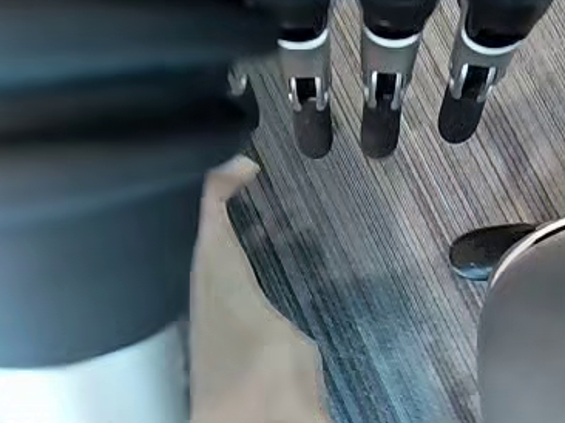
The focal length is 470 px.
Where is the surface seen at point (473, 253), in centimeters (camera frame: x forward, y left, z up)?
(53.9, -23.1, -5.0)

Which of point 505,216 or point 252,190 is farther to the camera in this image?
point 252,190

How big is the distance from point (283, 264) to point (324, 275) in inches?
2.55

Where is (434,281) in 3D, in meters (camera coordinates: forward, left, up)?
(0.581, -0.198, -0.091)

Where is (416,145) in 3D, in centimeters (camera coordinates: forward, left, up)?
(60.0, -17.4, 8.5)

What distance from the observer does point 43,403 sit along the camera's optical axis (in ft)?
0.223

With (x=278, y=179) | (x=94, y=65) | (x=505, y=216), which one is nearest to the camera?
(x=94, y=65)

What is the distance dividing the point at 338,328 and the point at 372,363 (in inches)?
2.66

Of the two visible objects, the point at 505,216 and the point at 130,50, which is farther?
the point at 505,216

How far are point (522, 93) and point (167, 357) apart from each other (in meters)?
0.587

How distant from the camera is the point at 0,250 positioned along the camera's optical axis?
0.057 metres

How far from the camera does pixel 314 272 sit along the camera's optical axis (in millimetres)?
651

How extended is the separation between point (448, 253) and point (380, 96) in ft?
1.450

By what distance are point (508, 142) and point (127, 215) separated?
0.583 m

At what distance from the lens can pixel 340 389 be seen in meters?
0.626

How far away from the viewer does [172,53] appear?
0.184 feet

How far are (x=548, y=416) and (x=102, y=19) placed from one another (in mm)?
124

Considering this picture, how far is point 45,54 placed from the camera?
0.168 feet

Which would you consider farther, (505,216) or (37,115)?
(505,216)

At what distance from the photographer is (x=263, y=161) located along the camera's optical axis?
0.688 metres

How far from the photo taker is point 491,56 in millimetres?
122

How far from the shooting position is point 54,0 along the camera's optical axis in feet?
0.163

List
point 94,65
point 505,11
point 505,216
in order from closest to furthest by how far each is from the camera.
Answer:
point 94,65 → point 505,11 → point 505,216
